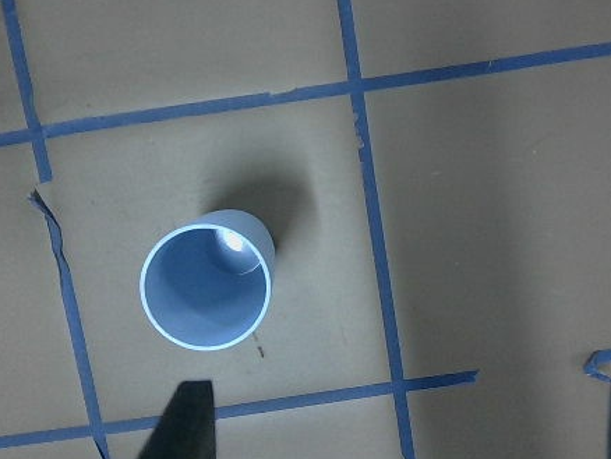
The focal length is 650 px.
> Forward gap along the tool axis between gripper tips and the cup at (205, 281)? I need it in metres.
0.316 metres
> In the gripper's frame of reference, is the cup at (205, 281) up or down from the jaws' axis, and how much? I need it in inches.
down by 2.6 inches
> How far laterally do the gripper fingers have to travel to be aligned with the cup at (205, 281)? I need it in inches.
left by 5.0 inches
